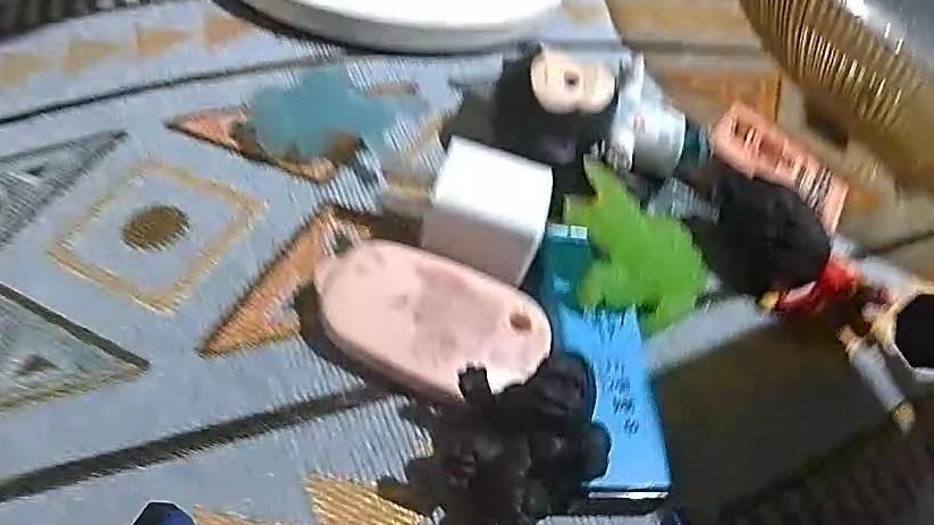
Using top-left origin pixel coordinates, which of the blue card near x=611, y=387 or the green toy near x=639, y=251 has the maximum vertical coordinate? the blue card
Explaining to a person looking back at the camera: is the green toy near x=639, y=251 on their left or right relative to the white cube near x=486, y=211? left
If the green toy near x=639, y=251 and the white cube near x=486, y=211 are sorted by x with reverse=False, which ends up last, the green toy near x=639, y=251 or the white cube near x=486, y=211? the green toy
If the photo were rotated 90 degrees clockwise, which would be further left: the green toy near x=639, y=251 or the blue card near x=611, y=387? the blue card
